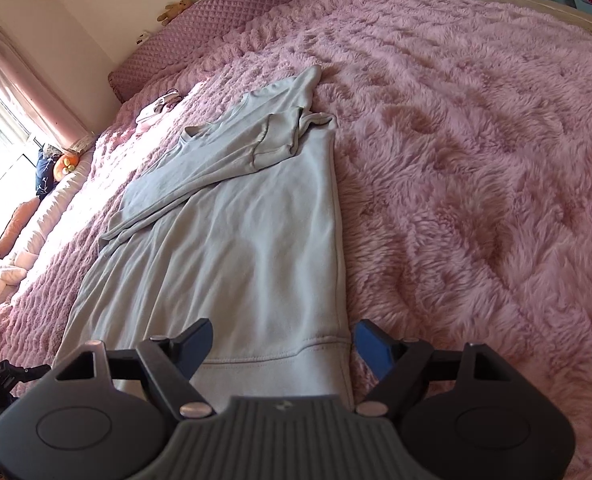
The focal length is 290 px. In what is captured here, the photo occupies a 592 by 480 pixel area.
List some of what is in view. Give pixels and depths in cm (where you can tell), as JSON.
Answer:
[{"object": "pink curtained window", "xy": [12, 76]}, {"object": "quilted mauve padded headboard", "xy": [208, 27], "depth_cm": 160.1}, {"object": "small brown teddy bear", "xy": [175, 9], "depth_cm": 160.1}, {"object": "shaggy pink faux-fur bed blanket", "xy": [468, 163], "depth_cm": 19.1}, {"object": "long folded sleeve", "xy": [193, 159], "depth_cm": 48.0}]

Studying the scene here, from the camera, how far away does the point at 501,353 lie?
11.7 cm

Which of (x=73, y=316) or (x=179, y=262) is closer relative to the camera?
(x=179, y=262)

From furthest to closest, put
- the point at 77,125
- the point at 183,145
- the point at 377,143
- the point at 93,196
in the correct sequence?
the point at 77,125, the point at 93,196, the point at 183,145, the point at 377,143

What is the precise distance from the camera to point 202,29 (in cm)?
160.9

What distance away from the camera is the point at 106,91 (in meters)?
1.791

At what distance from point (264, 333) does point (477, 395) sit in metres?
0.174

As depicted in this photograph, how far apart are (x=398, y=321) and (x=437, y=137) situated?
16.0cm

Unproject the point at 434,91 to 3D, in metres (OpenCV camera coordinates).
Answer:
(0.141, -0.151, 0.255)

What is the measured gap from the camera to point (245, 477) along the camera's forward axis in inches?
1.48

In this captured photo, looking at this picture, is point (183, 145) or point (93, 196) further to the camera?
point (93, 196)

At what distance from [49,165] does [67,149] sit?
0.172 m

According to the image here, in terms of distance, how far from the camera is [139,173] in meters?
0.701

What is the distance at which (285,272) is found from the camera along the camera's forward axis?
0.233 meters

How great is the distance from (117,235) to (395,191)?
1.572ft

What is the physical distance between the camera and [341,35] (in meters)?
0.644

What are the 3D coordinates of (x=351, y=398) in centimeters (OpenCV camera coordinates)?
(3.1, 8.7, 14.7)

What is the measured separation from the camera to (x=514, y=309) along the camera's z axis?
125 mm
